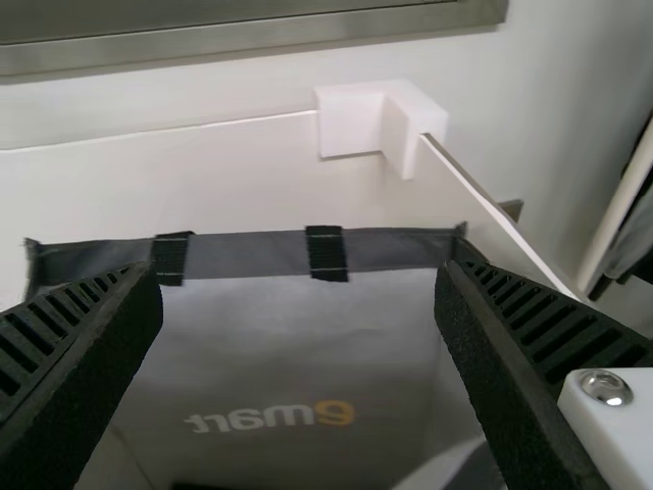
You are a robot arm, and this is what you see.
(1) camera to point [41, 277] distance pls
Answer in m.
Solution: about 0.252 metres
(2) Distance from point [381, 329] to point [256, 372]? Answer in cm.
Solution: about 10.5 centimetres
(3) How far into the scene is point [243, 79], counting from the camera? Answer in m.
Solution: about 0.498 metres
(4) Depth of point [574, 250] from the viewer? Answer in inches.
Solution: about 33.4 inches
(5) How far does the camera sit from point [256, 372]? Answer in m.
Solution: about 0.317 metres
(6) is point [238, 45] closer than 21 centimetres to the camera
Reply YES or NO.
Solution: NO
